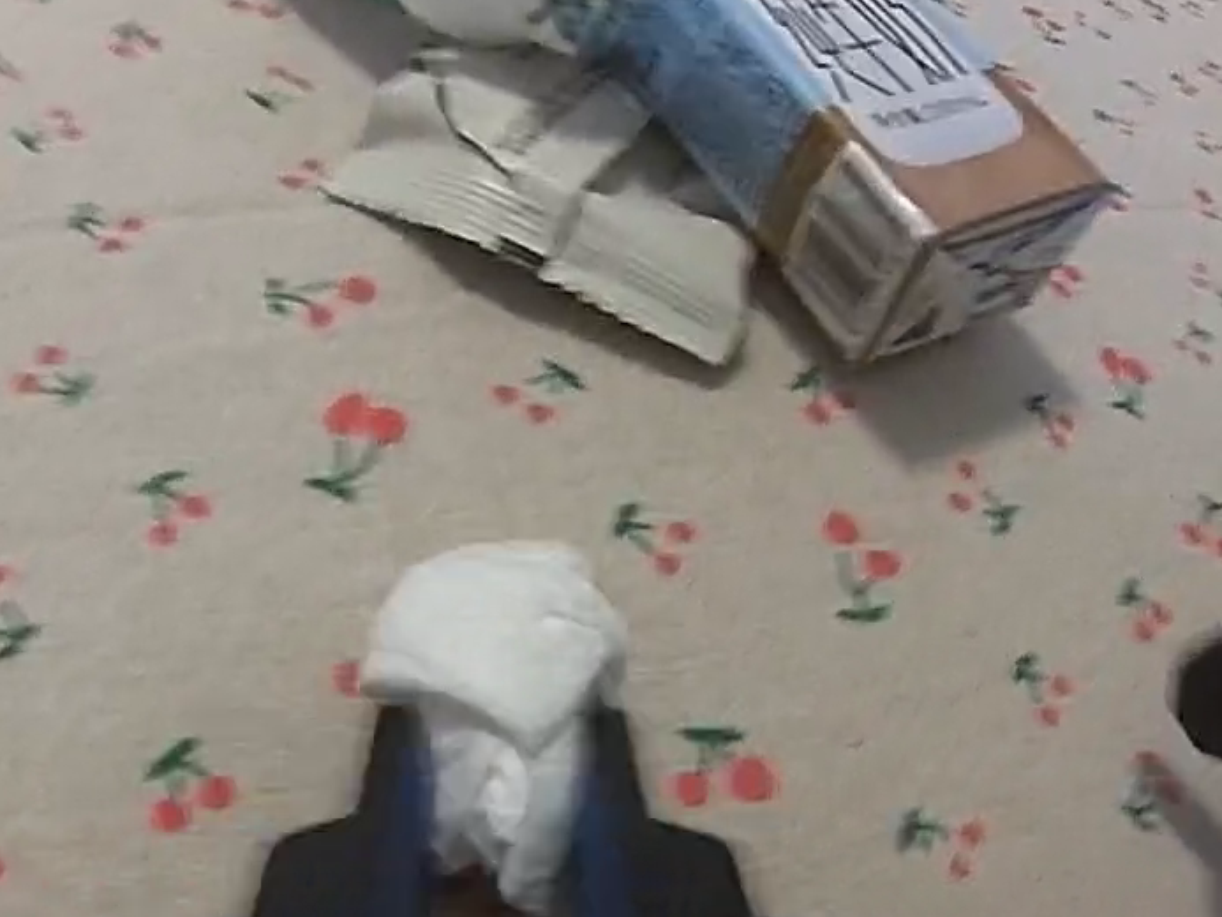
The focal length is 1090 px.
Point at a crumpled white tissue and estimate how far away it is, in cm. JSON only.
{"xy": [501, 646], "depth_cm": 11.6}
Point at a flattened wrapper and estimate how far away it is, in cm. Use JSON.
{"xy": [563, 214], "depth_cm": 16.9}
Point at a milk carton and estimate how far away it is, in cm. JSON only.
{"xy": [827, 108], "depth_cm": 15.6}
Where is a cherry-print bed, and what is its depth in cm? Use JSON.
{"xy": [16, 602], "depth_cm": 13.3}
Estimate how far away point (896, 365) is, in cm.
18.2
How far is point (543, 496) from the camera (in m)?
0.15
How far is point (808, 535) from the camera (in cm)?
15.8
